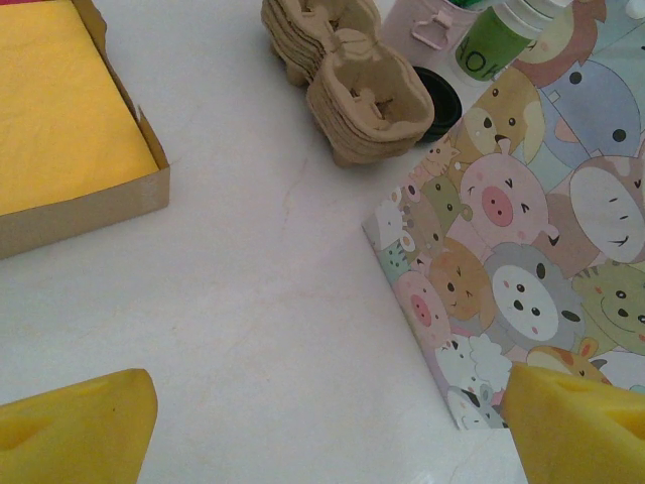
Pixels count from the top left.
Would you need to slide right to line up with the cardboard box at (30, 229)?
No
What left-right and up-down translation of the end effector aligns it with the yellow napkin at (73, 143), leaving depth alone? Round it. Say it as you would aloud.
Left by twenty centimetres, up by one centimetre
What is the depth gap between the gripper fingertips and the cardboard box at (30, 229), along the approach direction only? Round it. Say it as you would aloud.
Sixteen centimetres
